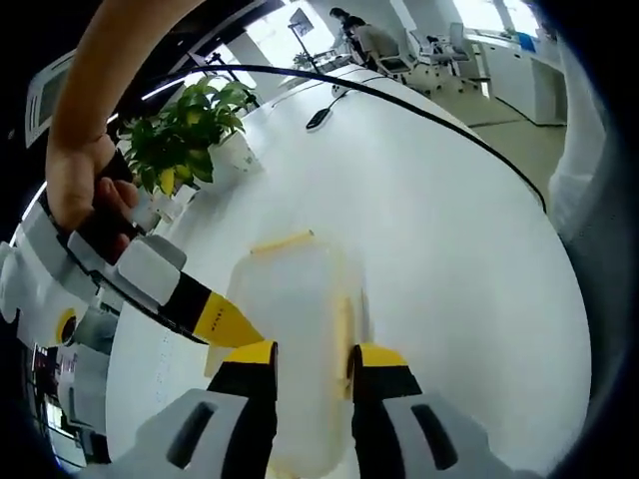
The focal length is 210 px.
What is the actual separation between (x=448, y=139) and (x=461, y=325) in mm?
277

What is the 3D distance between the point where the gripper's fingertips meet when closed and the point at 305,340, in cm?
7.4

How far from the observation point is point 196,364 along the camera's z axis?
0.24 metres

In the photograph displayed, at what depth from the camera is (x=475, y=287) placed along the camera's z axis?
0.473ft

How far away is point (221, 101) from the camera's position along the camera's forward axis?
38.1 cm

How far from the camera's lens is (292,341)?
0.19 metres

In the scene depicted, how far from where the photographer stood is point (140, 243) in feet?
0.26

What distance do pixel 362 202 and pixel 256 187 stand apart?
10.69 inches

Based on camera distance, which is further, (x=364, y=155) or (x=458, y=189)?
(x=364, y=155)

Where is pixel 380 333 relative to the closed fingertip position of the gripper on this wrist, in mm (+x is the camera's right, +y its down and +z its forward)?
(59, 25, 44)

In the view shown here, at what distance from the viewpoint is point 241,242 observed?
0.34 meters

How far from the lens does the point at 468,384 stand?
4.13 inches

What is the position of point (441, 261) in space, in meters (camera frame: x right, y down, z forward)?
(0.119, 0.014, 0.174)

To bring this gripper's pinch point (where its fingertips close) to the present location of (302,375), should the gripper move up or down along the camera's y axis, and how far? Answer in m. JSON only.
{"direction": "down", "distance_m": 0.069}

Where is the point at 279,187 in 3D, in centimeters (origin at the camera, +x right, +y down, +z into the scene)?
(-7.1, -11.5, 38.9)

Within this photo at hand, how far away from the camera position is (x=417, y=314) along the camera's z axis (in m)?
0.16

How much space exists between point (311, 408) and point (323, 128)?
1.771 ft

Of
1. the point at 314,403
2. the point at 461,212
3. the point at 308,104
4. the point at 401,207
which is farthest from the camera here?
the point at 308,104

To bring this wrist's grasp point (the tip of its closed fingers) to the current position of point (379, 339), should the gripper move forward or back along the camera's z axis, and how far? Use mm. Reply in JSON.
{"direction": "forward", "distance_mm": 41}

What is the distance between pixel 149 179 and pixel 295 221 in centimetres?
44.5

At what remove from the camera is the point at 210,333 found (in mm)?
97

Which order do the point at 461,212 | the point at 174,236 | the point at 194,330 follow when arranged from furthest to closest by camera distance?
the point at 174,236 > the point at 461,212 > the point at 194,330

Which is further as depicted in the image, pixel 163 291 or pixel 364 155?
pixel 364 155

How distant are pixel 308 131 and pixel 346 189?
31.1 cm

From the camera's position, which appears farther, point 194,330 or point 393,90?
point 393,90

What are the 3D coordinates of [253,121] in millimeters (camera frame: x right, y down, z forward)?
(-366, -734, 1036)

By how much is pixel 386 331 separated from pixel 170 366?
363 millimetres
